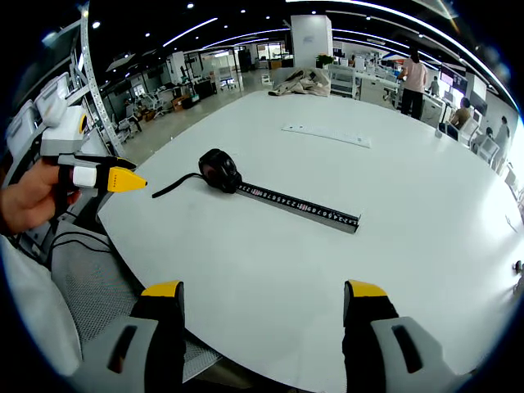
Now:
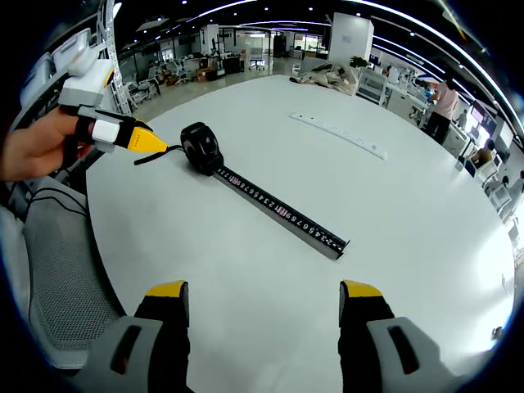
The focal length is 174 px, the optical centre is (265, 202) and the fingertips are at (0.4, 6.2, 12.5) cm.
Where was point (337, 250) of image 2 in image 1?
[353, 224]
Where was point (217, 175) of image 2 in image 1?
[240, 191]
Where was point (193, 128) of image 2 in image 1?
[211, 155]
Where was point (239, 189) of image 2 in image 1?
[263, 198]
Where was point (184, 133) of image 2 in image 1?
[202, 161]
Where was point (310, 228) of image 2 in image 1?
[328, 213]
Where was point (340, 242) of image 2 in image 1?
[353, 218]
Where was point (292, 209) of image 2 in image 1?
[311, 203]
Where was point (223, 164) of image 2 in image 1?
[242, 181]
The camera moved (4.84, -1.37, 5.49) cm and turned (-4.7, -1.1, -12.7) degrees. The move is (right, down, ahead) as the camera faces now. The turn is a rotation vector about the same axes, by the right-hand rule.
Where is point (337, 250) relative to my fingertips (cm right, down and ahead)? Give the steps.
In image 1: (353, 224)
Lens distortion: too large to triangulate
Depth by eye ≈ 20.7 cm
Right of the camera ≈ 9.5 cm
Down from the camera ≈ 6.3 cm
From the fingertips = (right, down, depth) − fingertips = (9.5, 6.3, 20.7) − (0.4, 6.2, 12.5) = (9.1, 0.1, 8.2) cm
If I closed now, would that point be between the fingertips? no
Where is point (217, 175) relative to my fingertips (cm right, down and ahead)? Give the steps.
In image 1: (240, 191)
Lens distortion: small
Without the rotation = (240, 191) rotated by (4.7, 1.1, 12.7) degrees = (248, 172)
Shift in x = 248 − 217 = 31 px
Pixels from centre = 248 − 265 = -17 px
Depth = (focal length × move right − pixels from centre × move ahead) / shift = (174 × 4.84 − (-17) × 5.49) / 31 = (842.16 − (-93.33)) / 31 = 935.49 / 31 = 30.2 cm
Right of the camera ≈ -8.6 cm
Down from the camera ≈ -4.8 cm
From the fingertips = (right, down, depth) − fingertips = (-8.6, -4.8, 30.2) − (0.4, 6.2, 12.5) = (-9.0, -11.0, 17.7) cm
If I closed now, would that point be between the fingertips? no
